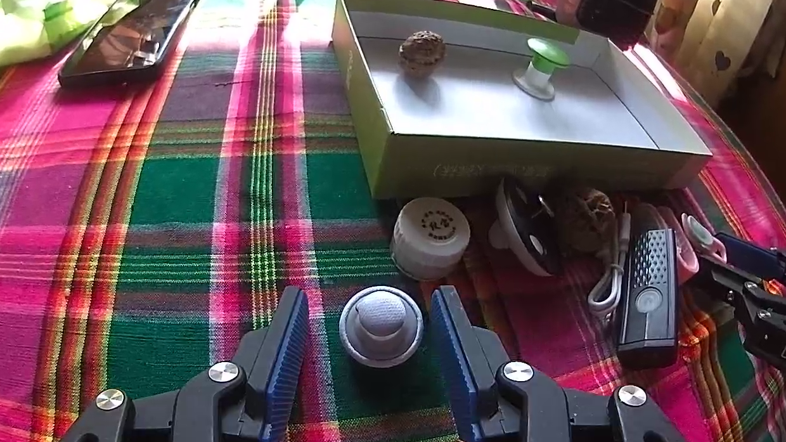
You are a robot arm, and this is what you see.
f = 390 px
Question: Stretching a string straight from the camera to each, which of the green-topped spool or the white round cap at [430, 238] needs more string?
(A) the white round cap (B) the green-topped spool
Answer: (B) the green-topped spool

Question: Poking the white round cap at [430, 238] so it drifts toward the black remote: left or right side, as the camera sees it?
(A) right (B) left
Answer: (B) left

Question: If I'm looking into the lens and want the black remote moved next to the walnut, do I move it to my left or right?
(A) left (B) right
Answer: (B) right

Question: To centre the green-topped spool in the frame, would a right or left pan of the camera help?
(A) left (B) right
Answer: (B) right

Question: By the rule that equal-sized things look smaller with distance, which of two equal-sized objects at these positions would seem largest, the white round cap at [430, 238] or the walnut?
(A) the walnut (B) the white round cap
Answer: (B) the white round cap

